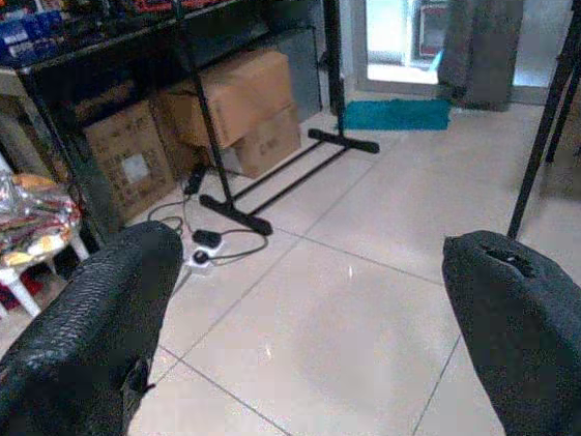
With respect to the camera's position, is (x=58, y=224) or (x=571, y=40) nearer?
(x=571, y=40)

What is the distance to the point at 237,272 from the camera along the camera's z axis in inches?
47.92

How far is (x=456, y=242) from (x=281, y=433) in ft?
2.824

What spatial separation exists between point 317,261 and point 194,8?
2.613 feet

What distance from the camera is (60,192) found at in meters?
1.071

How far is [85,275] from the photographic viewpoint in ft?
0.229

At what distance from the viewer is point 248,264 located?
1239 millimetres

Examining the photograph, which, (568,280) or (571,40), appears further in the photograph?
(571,40)

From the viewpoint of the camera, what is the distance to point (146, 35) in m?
1.088

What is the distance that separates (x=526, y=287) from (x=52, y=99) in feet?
3.605

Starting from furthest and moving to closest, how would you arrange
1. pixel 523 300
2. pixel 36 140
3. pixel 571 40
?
1. pixel 36 140
2. pixel 571 40
3. pixel 523 300

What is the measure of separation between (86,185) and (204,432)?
66.7 centimetres

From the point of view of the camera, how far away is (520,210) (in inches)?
40.27

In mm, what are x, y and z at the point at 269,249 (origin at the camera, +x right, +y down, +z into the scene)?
(-62, 95, 1282)

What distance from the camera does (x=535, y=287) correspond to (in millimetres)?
72

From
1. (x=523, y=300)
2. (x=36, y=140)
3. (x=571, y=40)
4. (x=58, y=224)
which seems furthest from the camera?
(x=36, y=140)

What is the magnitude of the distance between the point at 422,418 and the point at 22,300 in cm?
98.1

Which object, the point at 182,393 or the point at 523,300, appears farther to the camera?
the point at 182,393

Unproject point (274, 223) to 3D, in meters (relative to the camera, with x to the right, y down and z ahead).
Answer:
(-0.050, 0.018, 1.379)

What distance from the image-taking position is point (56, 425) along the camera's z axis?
6.1 centimetres

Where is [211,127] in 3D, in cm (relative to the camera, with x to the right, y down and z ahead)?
(-23.4, -26.8, 125.4)

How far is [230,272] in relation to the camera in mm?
1221

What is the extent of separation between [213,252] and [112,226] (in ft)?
0.967
